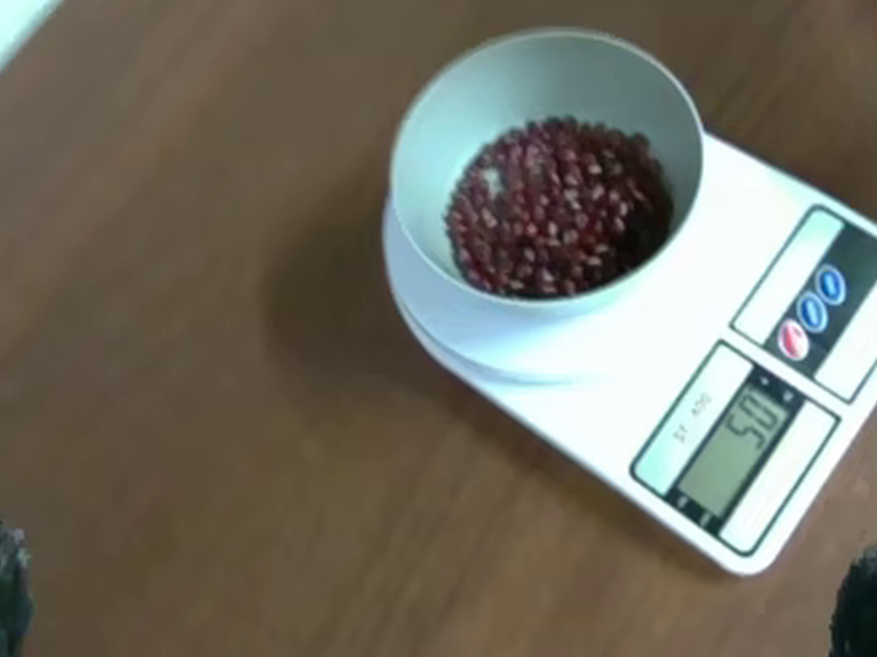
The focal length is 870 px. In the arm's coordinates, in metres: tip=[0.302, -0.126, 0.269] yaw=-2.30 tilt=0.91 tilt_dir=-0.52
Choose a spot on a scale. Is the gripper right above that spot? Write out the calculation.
Scale: pixel (701, 391)
Spot straight below the gripper: (620, 654)
Gap right in the image ~ 0.041 m
Gap up in the image ~ 0.097 m
Image right, in the arm's axes = (cos(yaw), sin(yaw)) = (cos(-2.30), sin(-2.30)) = (-0.666, -0.746)
Image up, in the arm's axes = (-sin(yaw), cos(yaw)) = (0.746, -0.666)
Move = gap right * image right + gap up * image up = 0.041 * (-0.666, -0.746) + 0.097 * (0.746, -0.666) = (0.045, -0.095) m
New position = tip + move = (0.302, -0.126) + (0.045, -0.095) = (0.347, -0.221) m
Length of the move = sqrt(0.045**2 + (-0.095)**2) = 0.105 m
Lined up (within 0.02 m)? 0.105 >= 0.02, so no
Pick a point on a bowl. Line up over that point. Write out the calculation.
Bowl: pixel (541, 73)
Spot straight below the gripper: (620, 654)
Gap right in the image ~ -0.011 m
Gap up in the image ~ 0.225 m
Image right, in the arm's axes = (cos(yaw), sin(yaw)) = (cos(-2.30), sin(-2.30)) = (-0.666, -0.746)
Image up, in the arm's axes = (-sin(yaw), cos(yaw)) = (0.746, -0.666)
Move = gap right * image right + gap up * image up = -0.011 * (-0.666, -0.746) + 0.225 * (0.746, -0.666) = (0.175, -0.142) m
New position = tip + move = (0.302, -0.126) + (0.175, -0.142) = (0.477, -0.268) m
Length of the move = sqrt(0.175**2 + (-0.142)**2) = 0.225 m
Already lined up (within 0.02 m)? 0.225 >= 0.02, so no
